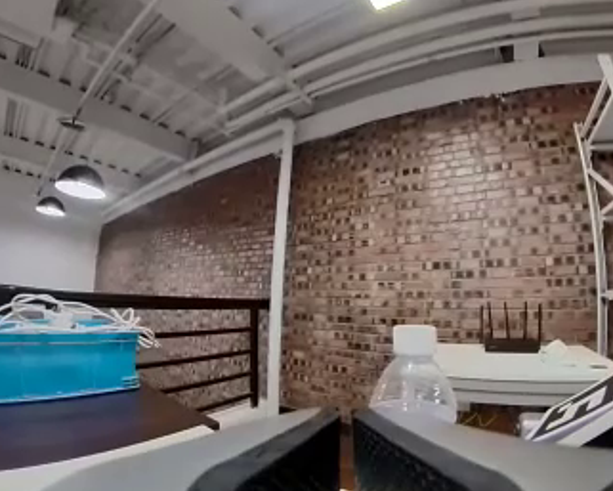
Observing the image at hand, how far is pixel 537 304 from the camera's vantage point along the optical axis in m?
1.264

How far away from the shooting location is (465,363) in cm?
91.5

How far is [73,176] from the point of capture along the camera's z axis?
6.958ft

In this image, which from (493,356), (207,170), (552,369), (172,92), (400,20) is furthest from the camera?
(207,170)

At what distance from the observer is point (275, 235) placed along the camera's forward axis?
7.231 ft

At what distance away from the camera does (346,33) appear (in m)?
1.834

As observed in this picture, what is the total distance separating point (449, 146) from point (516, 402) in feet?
5.145

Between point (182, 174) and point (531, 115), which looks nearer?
point (531, 115)

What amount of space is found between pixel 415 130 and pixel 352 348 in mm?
1567

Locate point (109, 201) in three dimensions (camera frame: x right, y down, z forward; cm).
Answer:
(-337.5, -78.7, 446.7)

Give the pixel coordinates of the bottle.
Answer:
(415, 377)

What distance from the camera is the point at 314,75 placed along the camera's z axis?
205.5 cm

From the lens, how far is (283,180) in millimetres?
2274

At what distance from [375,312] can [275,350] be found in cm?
78.4

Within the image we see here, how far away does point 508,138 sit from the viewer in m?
1.491

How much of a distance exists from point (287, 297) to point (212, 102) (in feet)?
6.268

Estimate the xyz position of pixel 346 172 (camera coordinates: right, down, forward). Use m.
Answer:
(0.298, -0.551, 2.127)

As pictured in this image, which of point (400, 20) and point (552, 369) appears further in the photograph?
point (400, 20)
